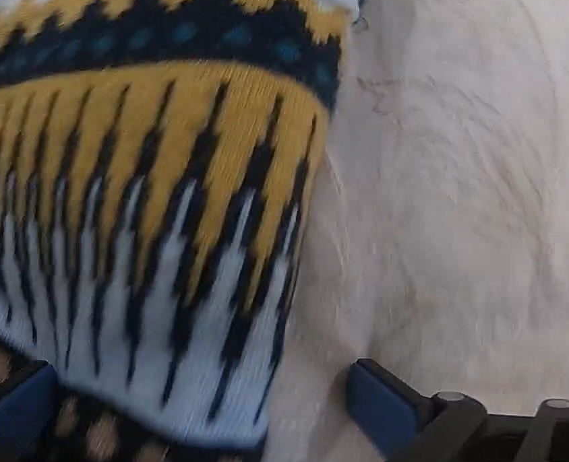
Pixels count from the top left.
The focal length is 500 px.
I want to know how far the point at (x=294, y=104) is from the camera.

12.7 cm.

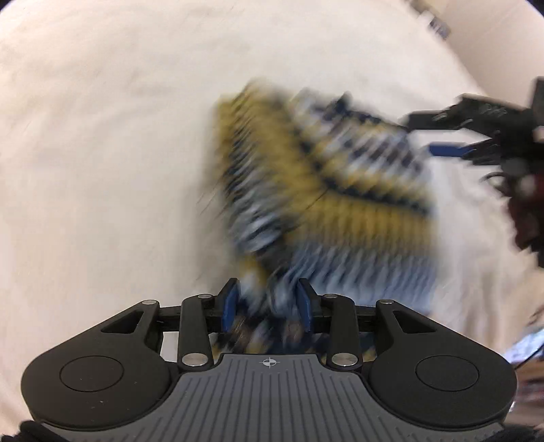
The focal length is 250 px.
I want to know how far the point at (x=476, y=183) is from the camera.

30.4 cm.

